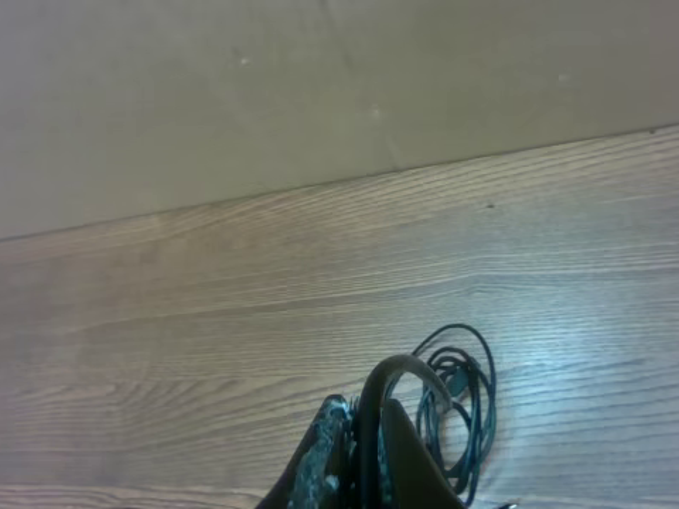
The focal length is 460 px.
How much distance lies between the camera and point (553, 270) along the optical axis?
47.9 centimetres

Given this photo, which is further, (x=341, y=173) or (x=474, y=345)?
(x=341, y=173)

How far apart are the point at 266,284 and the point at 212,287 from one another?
0.083 metres

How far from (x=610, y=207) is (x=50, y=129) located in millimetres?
642

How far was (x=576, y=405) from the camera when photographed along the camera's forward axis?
1.401 ft

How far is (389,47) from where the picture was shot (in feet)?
1.368

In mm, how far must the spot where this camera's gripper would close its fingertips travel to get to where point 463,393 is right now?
410

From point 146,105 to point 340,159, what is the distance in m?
0.225

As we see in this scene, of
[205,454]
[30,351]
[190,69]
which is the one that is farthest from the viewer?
[30,351]

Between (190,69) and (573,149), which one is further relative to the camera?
(573,149)

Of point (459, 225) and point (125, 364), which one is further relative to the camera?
point (125, 364)

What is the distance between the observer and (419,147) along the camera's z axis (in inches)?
21.79

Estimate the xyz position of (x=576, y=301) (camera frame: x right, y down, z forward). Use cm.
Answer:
(24.7, 4.9, 45.9)

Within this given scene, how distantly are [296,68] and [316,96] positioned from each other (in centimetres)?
4.1

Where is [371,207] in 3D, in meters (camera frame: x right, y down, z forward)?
(0.042, -0.061, 0.594)

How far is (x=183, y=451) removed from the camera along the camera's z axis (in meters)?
0.566

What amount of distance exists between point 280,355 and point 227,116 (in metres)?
0.285

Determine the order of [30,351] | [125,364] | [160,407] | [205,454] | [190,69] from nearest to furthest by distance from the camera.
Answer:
[190,69]
[205,454]
[160,407]
[125,364]
[30,351]

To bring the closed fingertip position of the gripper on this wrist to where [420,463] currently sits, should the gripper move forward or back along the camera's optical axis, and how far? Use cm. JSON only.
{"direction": "back", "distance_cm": 2.9}

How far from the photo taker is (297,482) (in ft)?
0.203

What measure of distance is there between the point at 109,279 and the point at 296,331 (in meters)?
0.334

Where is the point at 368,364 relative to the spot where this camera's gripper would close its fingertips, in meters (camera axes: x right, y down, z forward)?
(0.027, 0.090, 0.426)

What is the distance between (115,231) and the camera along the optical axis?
2.471 ft

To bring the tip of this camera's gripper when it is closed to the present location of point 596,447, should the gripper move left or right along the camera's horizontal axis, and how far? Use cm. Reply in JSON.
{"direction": "right", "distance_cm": 23.3}

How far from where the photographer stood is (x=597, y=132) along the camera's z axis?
50.8 cm

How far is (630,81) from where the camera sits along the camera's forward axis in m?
0.434

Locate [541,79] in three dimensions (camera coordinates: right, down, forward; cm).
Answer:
(20.1, -17.5, 44.2)
